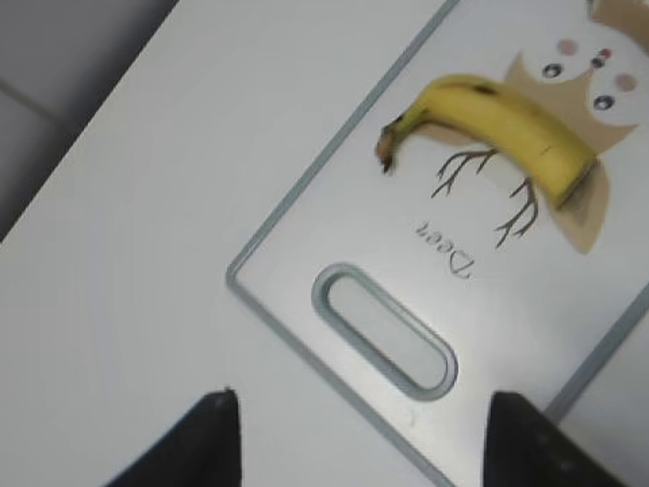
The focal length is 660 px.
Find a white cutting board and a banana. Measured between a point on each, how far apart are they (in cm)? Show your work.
White cutting board: at (523, 309), depth ~ 40.3 cm
Banana: at (477, 106), depth ~ 40.2 cm
Gap in the image plane ~ 12.6 cm
Depth gap = 40.3 - 40.2 = 0.1 cm
Distance = sqrt(gap in the image plane**2 + depth gap**2) = sqrt(12.6**2 + 0.1**2) = 12.6 cm
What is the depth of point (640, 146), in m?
0.401
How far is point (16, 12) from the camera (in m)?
0.470
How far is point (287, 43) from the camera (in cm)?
49.2
